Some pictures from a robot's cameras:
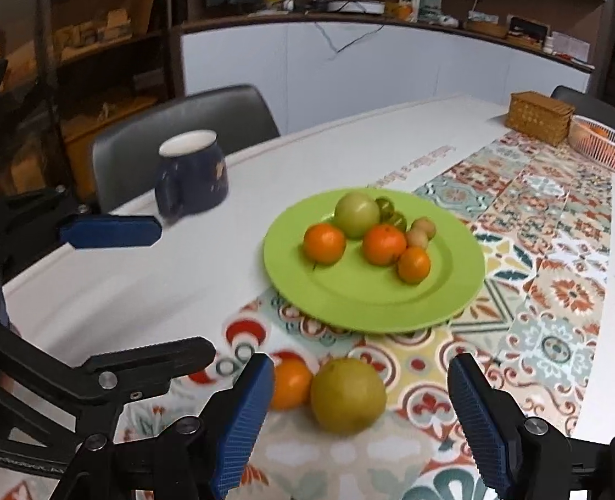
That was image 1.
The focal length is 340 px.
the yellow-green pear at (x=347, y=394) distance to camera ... 183 millimetres
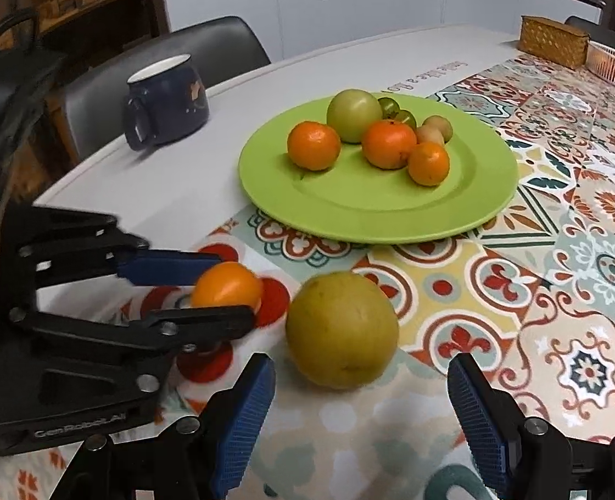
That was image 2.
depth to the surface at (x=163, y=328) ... 120 millimetres
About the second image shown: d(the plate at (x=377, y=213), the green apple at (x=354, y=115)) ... 102 millimetres
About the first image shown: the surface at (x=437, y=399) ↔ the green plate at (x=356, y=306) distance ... 99 millimetres
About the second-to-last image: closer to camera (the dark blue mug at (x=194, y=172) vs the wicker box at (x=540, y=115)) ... the dark blue mug
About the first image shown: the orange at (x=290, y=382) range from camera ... 208 millimetres
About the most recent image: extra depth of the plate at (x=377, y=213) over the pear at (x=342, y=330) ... 82 millimetres
